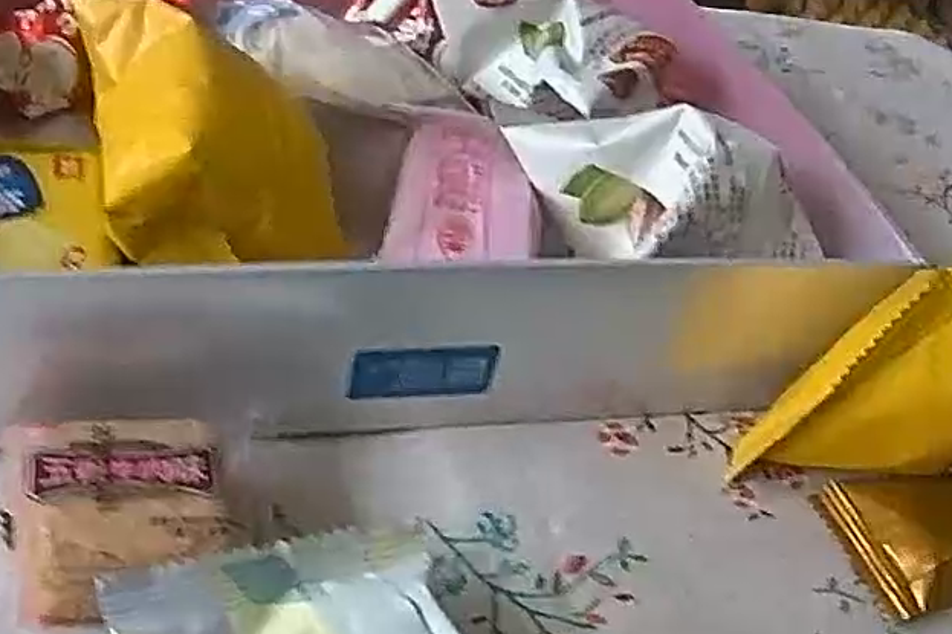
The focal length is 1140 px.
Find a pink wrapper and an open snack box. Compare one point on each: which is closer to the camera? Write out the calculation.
Pink wrapper: pixel (456, 211), depth ≈ 26.5 cm
Open snack box: pixel (158, 371), depth ≈ 22.6 cm
Compare the depths: 22.6 < 26.5
Answer: open snack box
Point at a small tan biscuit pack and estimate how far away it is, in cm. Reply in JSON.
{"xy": [119, 517], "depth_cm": 20.3}
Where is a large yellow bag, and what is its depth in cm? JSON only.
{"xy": [204, 127], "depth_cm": 24.5}
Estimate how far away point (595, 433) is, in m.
0.258
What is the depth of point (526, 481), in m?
0.245
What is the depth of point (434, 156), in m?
0.284
